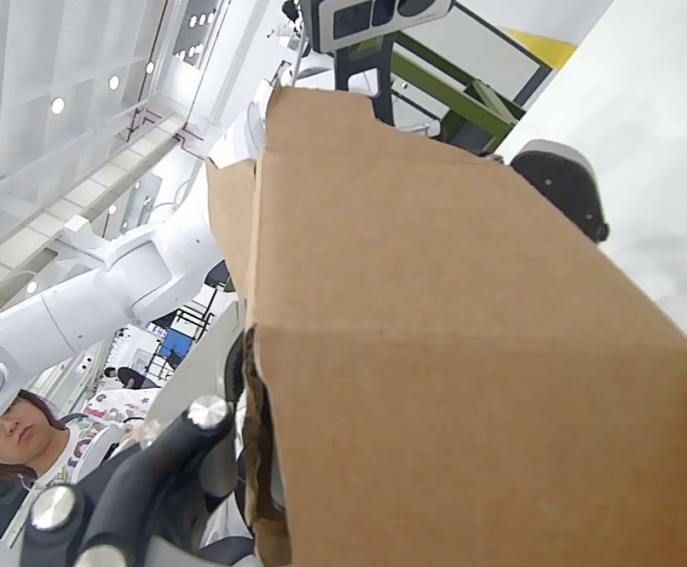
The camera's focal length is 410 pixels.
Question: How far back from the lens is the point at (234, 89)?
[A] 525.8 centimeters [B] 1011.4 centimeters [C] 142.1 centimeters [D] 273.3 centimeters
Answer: A

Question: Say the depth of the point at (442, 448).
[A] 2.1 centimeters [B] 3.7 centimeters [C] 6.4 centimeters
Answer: C

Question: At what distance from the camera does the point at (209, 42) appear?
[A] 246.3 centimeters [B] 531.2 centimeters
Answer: B

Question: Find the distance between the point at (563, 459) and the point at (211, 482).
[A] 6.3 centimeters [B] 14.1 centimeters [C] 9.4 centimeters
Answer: A

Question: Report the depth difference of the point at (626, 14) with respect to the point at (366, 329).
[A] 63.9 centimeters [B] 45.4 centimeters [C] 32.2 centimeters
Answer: C

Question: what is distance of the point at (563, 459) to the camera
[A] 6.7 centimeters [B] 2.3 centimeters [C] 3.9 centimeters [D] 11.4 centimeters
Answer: A

